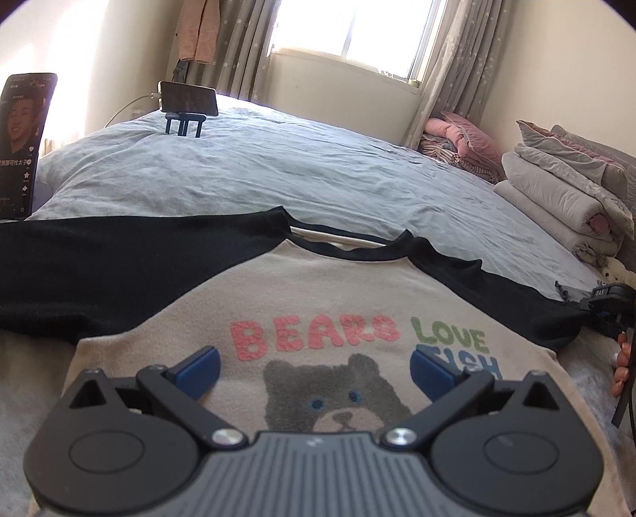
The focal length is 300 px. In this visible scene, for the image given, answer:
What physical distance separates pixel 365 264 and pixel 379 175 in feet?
1.468

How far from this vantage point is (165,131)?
542 mm

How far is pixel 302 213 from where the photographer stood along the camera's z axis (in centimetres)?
32.6

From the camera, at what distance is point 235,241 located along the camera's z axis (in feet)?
0.793

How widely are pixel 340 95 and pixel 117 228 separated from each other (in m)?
2.389

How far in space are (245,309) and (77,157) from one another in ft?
1.246

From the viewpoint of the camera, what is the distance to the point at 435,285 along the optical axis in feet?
0.913

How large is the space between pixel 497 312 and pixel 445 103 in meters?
2.496

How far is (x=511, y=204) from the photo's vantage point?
3.702 feet

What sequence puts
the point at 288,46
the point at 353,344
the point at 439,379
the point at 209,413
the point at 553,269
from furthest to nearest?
the point at 288,46
the point at 553,269
the point at 353,344
the point at 439,379
the point at 209,413

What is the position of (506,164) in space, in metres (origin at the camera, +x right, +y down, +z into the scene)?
(0.950, -0.569, 1.156)

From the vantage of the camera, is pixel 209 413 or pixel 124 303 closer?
pixel 209 413

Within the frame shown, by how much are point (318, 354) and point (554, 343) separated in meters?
0.262

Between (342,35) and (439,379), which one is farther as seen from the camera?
(342,35)

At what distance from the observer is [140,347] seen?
0.437 ft

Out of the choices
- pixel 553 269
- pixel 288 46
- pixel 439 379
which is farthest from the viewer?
pixel 288 46

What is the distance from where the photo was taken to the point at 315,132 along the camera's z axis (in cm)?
95.5

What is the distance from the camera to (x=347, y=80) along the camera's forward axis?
199.6cm

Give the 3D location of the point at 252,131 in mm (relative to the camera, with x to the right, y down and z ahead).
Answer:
(-159, -391, 700)

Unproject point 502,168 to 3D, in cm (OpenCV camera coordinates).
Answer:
(138.4, -82.5, 174.6)

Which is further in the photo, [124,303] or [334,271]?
[334,271]

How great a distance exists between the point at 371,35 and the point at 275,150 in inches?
89.87

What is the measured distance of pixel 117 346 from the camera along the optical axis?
0.125 metres
